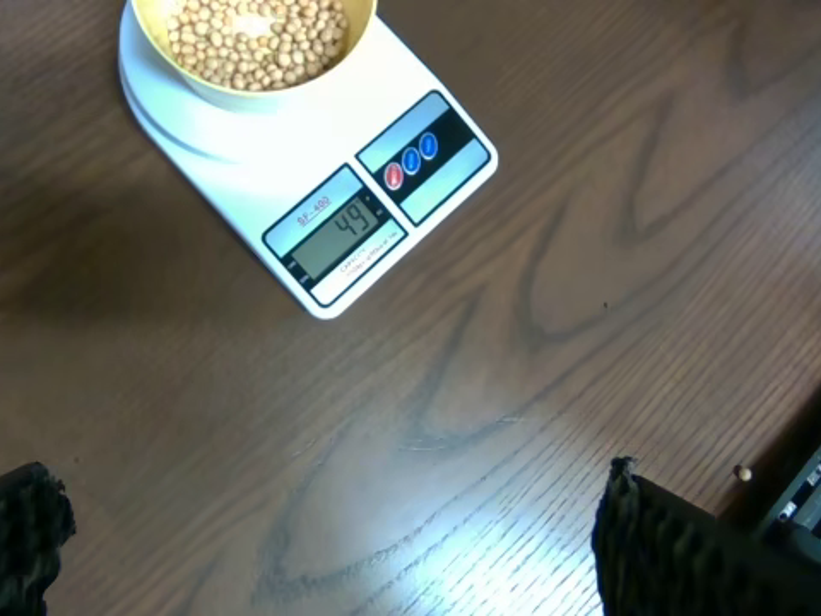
Looking down the gripper's axis, the fingertips are behind the scale at (296, 171) by 24.9 cm.
Compared with the fingertips, the scale at (296, 171) sits off to the side by 2.3 cm to the left.
